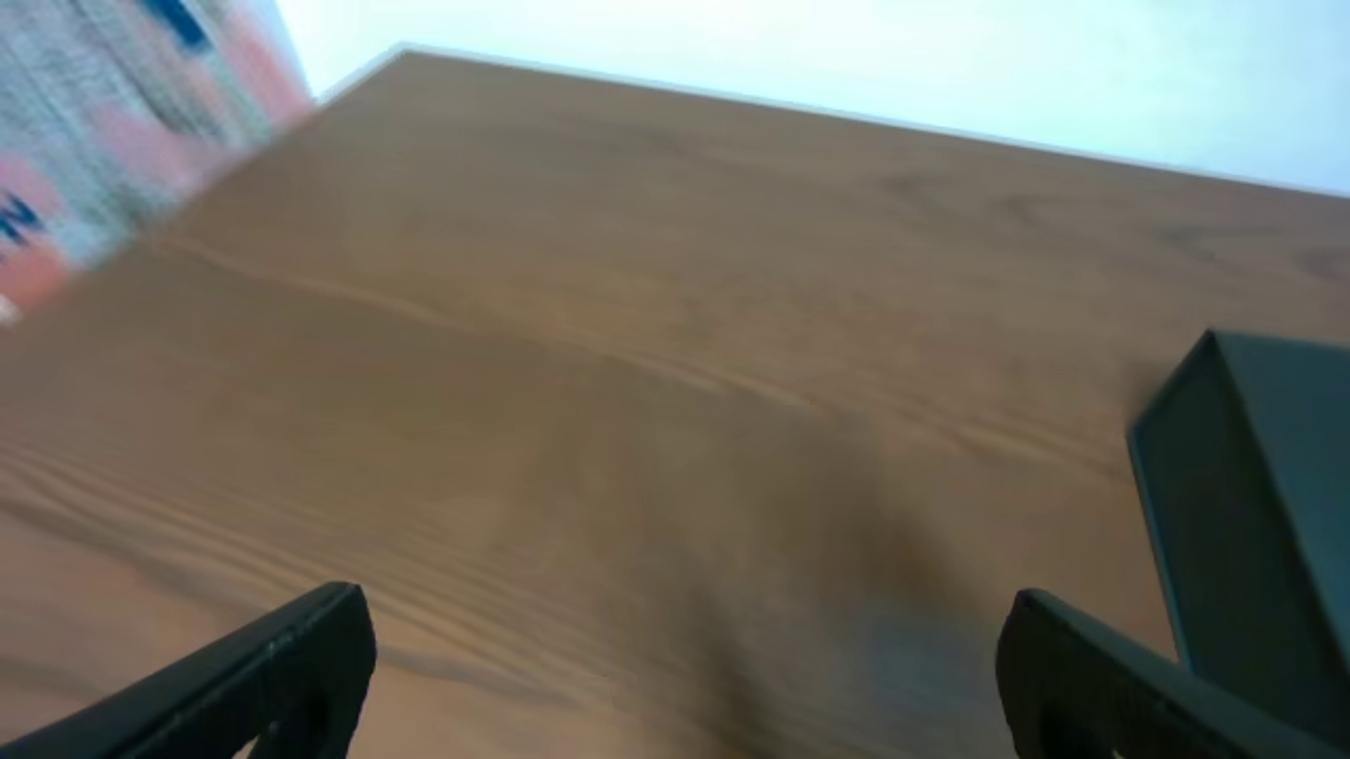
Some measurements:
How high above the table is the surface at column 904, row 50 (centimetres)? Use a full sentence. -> The surface at column 904, row 50 is 5.6 centimetres above the table.
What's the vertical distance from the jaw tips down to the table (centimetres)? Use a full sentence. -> The fingertips are 20.3 centimetres off the table.
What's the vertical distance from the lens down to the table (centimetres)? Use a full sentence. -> The camera is 29.7 centimetres above the table.
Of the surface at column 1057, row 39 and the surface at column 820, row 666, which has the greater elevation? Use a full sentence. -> Of the surface at column 1057, row 39 and the surface at column 820, row 666, the surface at column 1057, row 39 is higher.
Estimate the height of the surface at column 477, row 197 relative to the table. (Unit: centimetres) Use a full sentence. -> Measured up from the table, the surface at column 477, row 197 is at 0.0 centimetres.
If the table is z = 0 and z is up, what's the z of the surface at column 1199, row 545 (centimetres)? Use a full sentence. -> Measured up from the table, the surface at column 1199, row 545 is at 2.7 centimetres.
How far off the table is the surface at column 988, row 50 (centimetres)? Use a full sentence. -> The surface at column 988, row 50 is 6.4 centimetres above the table.
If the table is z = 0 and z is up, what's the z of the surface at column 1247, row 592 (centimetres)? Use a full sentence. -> The surface at column 1247, row 592 is 4.7 centimetres above the table.
